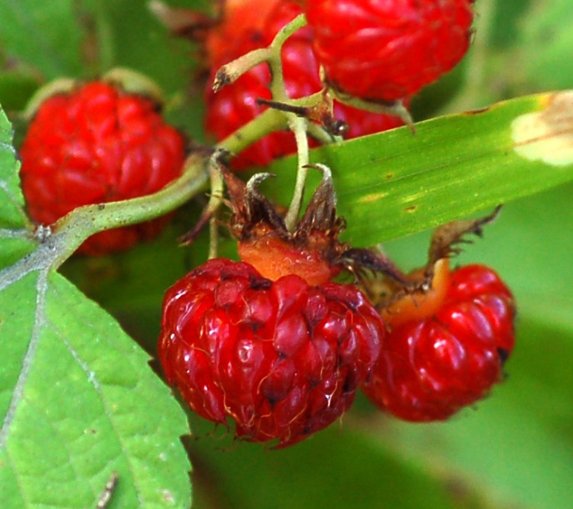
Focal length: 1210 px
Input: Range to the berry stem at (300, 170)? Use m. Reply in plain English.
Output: 0.080 m.
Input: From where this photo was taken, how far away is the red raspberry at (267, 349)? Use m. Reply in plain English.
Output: Estimated at 0.075 m.
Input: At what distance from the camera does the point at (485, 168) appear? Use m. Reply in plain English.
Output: 0.083 m or so.
